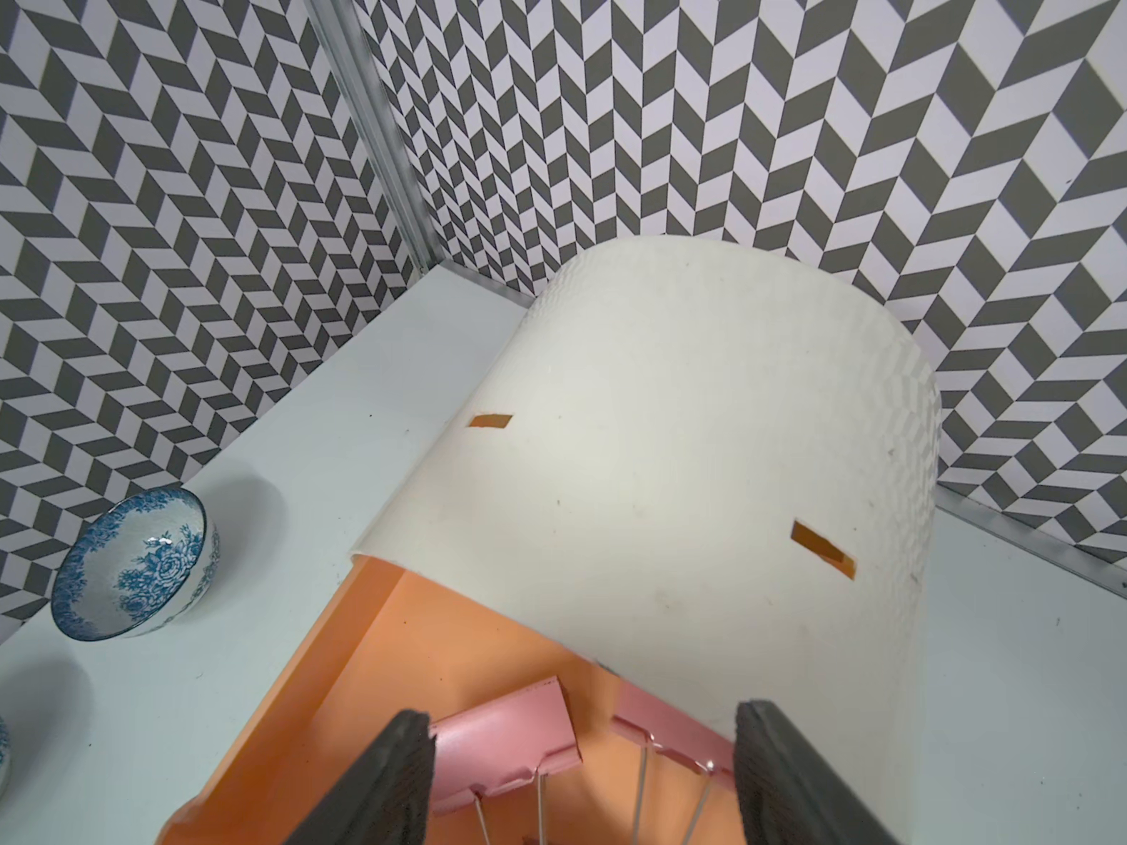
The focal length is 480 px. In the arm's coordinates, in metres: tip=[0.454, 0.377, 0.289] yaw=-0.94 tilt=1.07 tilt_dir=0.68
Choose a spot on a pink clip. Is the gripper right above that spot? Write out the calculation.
Pink clip: pixel (505, 741)
Spot straight below the gripper: (582, 755)
Error right in the picture ≈ -0.025 m
Error up in the picture ≈ 0.003 m
Picture right, in the arm's axes = (cos(yaw), sin(yaw)) = (cos(-0.94), sin(-0.94)) = (0.590, -0.808)
Picture up, in the arm's axes = (-sin(yaw), cos(yaw)) = (0.808, 0.590)
Move = error right × picture right + error up × picture up = -0.025 × (0.590, -0.808) + 0.003 × (0.808, 0.590) = (-0.012, 0.022) m
Goal = tip + move = (0.454, 0.377) + (-0.012, 0.022) = (0.442, 0.399) m
Distance to move = √((-0.012)² + 0.022²) = 0.025 m
Lined up (within 0.02 m)? 0.025 ≥ 0.02, so no
